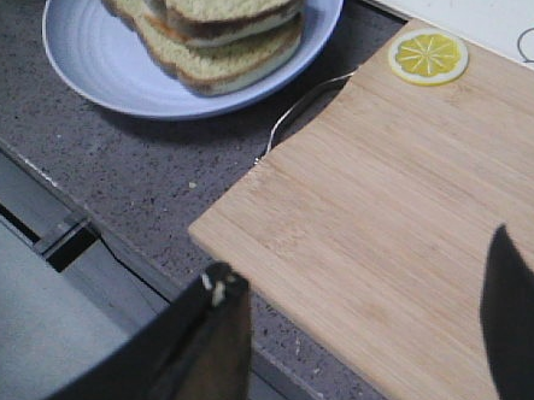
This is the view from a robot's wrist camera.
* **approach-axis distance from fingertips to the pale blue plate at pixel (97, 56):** 362 millimeters
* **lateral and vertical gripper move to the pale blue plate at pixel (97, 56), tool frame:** left: 204 millimeters, down: 32 millimeters
